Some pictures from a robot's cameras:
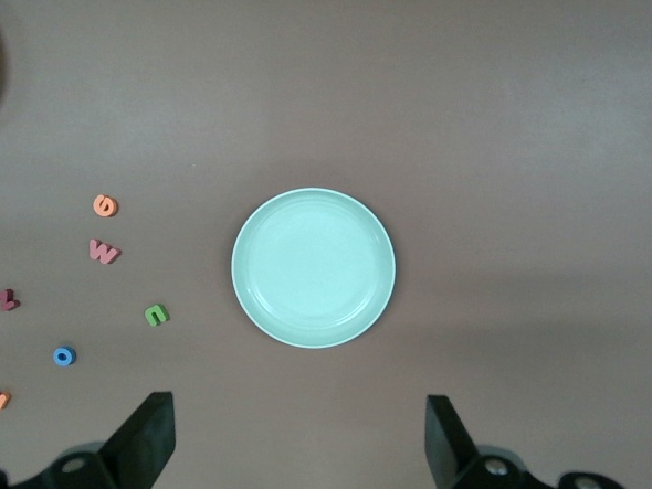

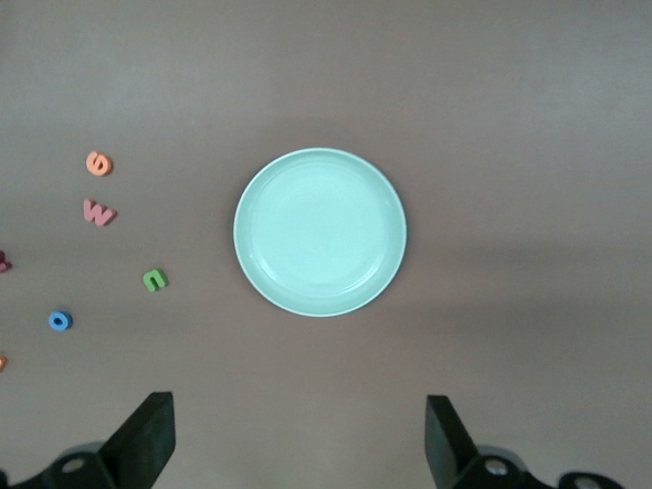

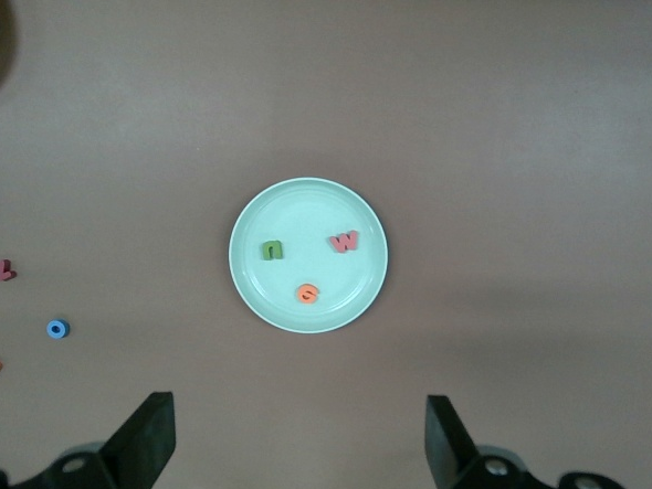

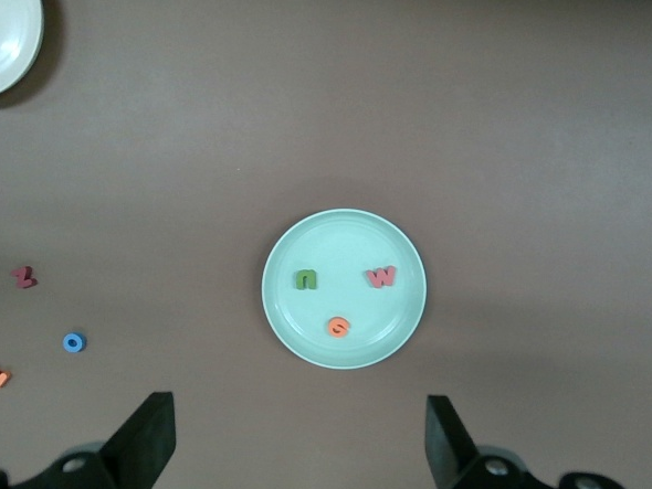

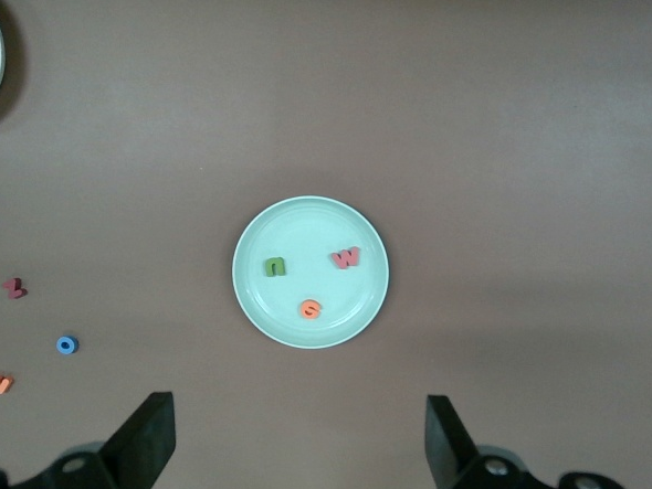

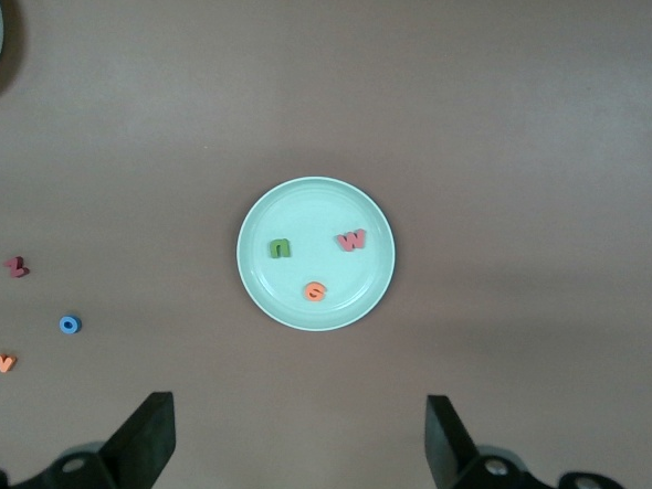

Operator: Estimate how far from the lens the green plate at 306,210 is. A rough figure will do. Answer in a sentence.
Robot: The green plate at 306,210 sits about 546 mm away.
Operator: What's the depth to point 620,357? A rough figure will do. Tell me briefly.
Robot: Maybe 572 mm.
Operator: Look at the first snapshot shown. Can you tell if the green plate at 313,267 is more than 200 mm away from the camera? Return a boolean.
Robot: True
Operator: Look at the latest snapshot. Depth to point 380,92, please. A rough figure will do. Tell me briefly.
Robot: About 524 mm.
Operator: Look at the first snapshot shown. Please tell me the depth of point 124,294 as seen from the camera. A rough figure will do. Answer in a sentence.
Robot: The camera is 556 mm from point 124,294.
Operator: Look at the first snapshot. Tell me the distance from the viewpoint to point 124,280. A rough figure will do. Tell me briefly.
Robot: Close to 554 mm.
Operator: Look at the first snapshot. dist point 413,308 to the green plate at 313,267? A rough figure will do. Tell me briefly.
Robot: Around 139 mm.
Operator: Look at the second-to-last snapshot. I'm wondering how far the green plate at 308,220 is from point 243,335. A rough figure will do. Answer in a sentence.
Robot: I get 182 mm.
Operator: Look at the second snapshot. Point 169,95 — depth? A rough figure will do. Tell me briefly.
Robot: Roughly 489 mm.
